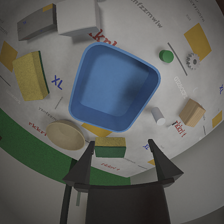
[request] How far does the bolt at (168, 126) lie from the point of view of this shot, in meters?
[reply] 0.273
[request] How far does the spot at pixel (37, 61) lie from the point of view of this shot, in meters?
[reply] 0.156
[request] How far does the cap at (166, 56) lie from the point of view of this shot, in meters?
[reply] 0.155
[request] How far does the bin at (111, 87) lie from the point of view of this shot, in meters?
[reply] 0.212
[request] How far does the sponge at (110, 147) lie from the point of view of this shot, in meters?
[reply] 0.275
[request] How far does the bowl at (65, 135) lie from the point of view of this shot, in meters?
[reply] 0.302
